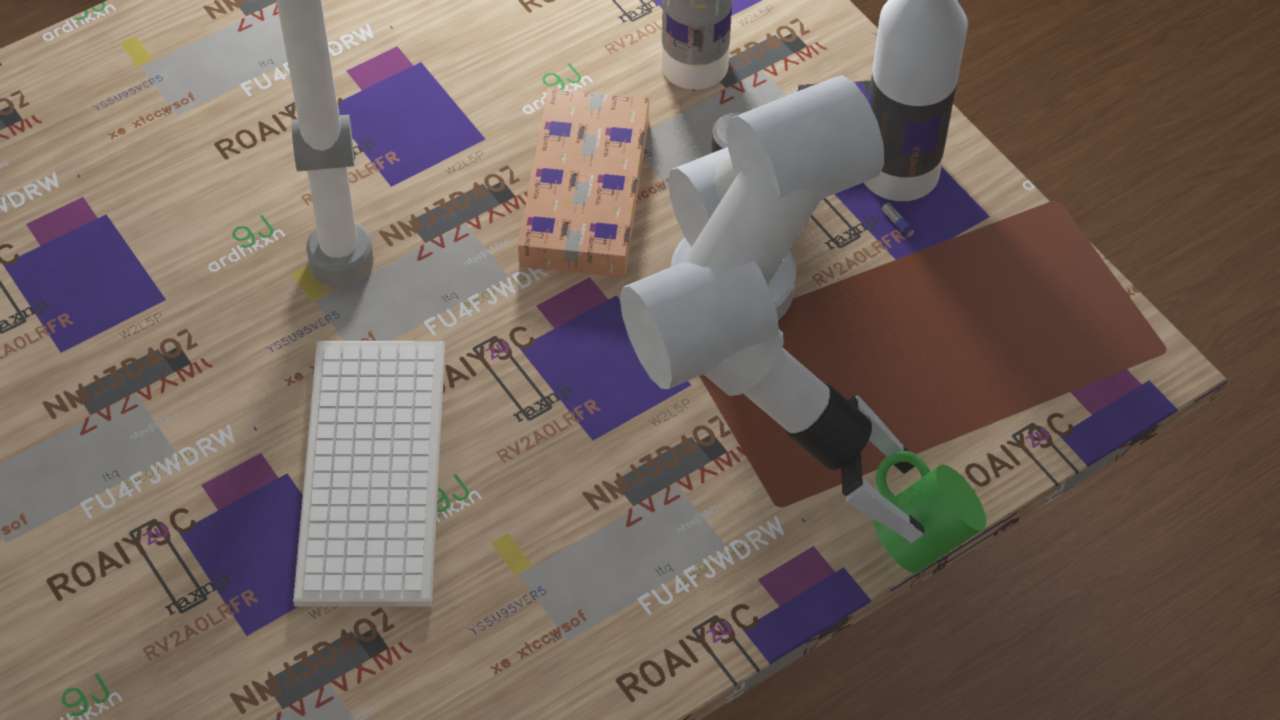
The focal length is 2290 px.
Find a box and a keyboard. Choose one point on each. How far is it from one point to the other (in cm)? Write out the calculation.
Box: pixel (584, 183), depth ≈ 242.8 cm
Keyboard: pixel (371, 475), depth ≈ 224.5 cm
Difference in the image plane ≈ 36.3 cm
Depth difference = 242.8 - 224.5 = 18.3 cm
Total distance = √(difference in the image plane² + depth difference²) = √(36.3² + 18.3²) = 40.7 cm
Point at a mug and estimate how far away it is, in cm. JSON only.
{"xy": [933, 509], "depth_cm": 211.8}
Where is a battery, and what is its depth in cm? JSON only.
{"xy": [898, 220], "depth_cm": 244.0}
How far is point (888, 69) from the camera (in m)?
2.32
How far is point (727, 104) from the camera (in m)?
2.54
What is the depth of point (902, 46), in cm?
228.0
